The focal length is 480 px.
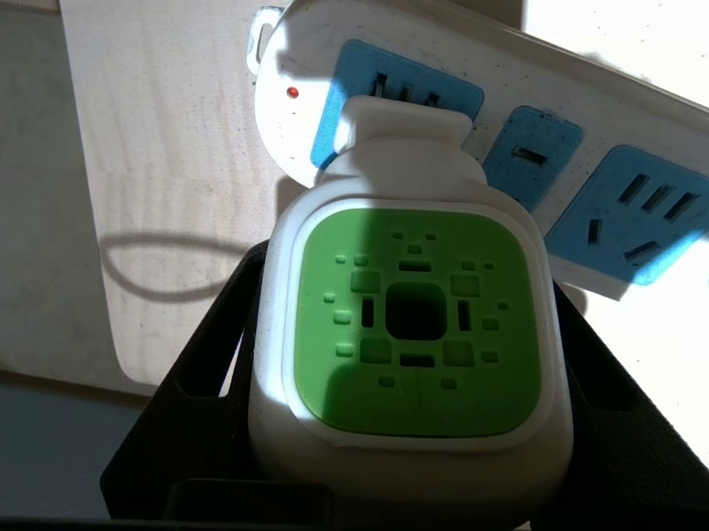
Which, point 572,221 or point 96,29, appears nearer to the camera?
point 572,221

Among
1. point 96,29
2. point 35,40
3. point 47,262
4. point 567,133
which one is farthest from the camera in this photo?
point 47,262

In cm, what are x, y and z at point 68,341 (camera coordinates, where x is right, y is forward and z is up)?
(-77.8, 130.6, -20.8)

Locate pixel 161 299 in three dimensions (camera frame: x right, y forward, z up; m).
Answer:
(-0.093, 0.232, -0.016)

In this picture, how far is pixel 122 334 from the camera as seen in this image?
0.244 metres

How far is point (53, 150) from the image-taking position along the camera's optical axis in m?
1.094

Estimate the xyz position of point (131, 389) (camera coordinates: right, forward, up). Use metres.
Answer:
(-0.618, 1.332, -0.345)

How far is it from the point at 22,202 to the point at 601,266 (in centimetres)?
134.9

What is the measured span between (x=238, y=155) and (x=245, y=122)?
14mm

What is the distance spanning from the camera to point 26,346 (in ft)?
4.414

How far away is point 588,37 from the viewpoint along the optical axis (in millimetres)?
163

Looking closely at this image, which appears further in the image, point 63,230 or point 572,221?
point 63,230

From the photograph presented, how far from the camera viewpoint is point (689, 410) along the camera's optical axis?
20.9cm

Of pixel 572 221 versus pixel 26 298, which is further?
pixel 26 298

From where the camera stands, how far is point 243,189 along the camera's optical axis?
205mm

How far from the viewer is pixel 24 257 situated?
1.228 metres

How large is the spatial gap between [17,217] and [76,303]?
0.251 meters

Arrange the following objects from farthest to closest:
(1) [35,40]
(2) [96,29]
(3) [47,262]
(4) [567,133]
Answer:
1. (3) [47,262]
2. (1) [35,40]
3. (2) [96,29]
4. (4) [567,133]

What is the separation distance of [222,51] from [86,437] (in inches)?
49.51

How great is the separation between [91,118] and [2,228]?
4.155 feet

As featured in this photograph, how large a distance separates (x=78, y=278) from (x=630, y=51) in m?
1.319

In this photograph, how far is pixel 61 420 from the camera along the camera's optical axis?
121.6 cm

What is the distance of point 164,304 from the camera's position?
23.3 cm
